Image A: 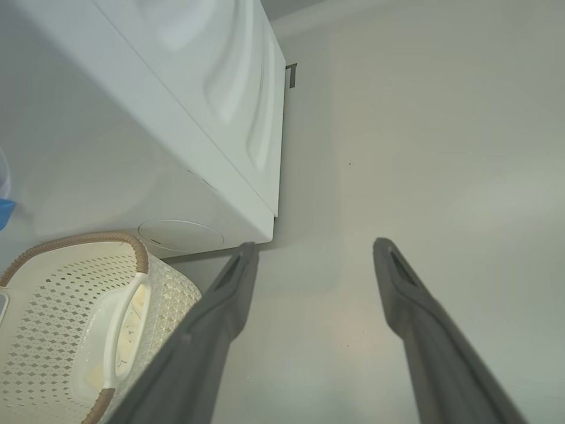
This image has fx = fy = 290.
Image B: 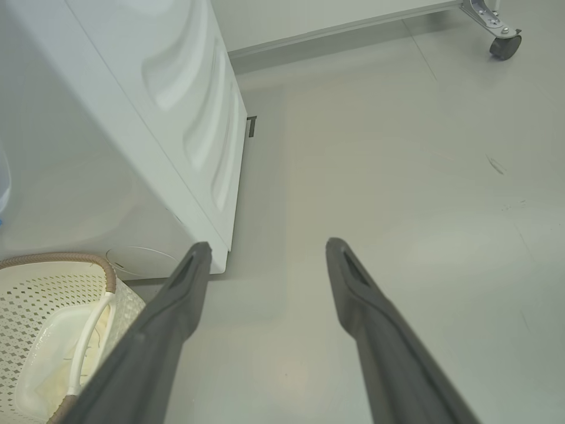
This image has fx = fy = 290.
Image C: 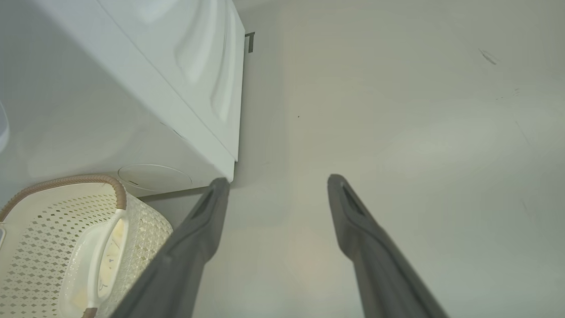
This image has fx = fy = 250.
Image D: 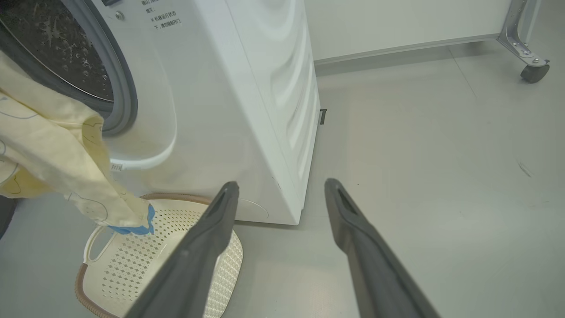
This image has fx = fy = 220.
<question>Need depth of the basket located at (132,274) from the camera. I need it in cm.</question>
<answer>about 45.8 cm</answer>
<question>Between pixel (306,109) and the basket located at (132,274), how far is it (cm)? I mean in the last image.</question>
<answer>about 53.9 cm</answer>
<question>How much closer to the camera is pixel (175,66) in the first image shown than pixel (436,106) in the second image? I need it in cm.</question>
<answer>33.2 cm</answer>
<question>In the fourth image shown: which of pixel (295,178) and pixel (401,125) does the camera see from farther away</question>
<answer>pixel (401,125)</answer>
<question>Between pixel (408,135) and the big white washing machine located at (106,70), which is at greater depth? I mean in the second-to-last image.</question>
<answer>pixel (408,135)</answer>
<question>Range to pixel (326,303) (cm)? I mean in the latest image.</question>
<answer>about 38.1 cm</answer>
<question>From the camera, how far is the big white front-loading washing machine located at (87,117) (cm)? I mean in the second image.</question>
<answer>about 22.6 cm</answer>
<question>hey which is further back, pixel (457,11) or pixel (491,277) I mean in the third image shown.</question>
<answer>pixel (457,11)</answer>
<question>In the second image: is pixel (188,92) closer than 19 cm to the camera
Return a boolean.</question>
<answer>false</answer>
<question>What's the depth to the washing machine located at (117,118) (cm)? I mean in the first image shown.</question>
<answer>about 23.3 cm</answer>
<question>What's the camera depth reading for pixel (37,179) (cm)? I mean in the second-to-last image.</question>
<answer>about 36.2 cm</answer>
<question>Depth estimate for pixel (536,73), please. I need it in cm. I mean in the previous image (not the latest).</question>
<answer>about 38.5 cm</answer>
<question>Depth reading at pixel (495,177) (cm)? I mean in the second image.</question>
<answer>about 49.2 cm</answer>
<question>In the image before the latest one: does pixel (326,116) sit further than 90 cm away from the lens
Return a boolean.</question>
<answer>false</answer>
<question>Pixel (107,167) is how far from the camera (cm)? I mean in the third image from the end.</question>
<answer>about 27.0 cm</answer>
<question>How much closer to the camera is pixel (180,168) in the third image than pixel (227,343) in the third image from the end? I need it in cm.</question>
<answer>6.2 cm</answer>
